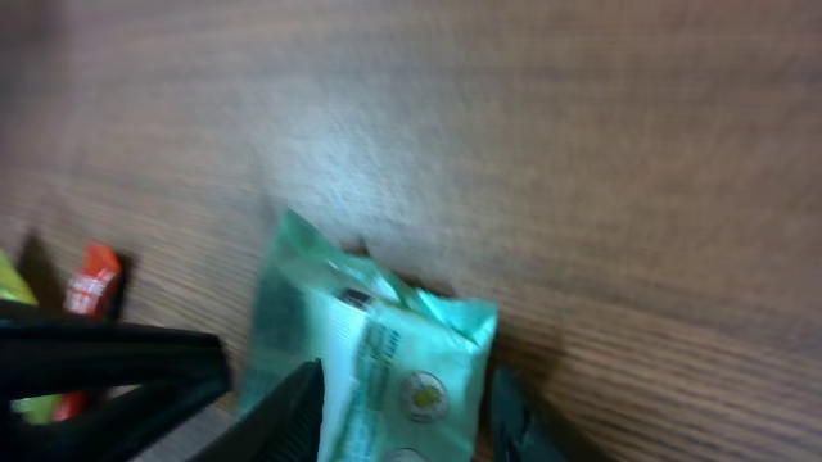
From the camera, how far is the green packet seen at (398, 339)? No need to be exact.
Approximately 4 inches.

